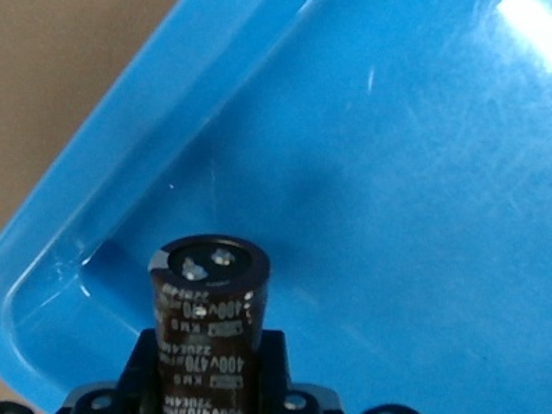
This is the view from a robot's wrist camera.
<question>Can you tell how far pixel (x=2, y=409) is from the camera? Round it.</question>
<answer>It's roughly 11 cm from the lens.</answer>
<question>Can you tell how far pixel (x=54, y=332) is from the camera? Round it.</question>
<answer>It's roughly 17 cm from the lens.</answer>
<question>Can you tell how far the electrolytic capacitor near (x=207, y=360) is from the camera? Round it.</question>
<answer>It's roughly 13 cm from the lens.</answer>
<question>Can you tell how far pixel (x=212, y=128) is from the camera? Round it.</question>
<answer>It's roughly 15 cm from the lens.</answer>
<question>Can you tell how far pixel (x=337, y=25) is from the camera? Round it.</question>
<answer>It's roughly 13 cm from the lens.</answer>
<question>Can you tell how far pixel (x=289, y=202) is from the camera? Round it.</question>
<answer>It's roughly 16 cm from the lens.</answer>
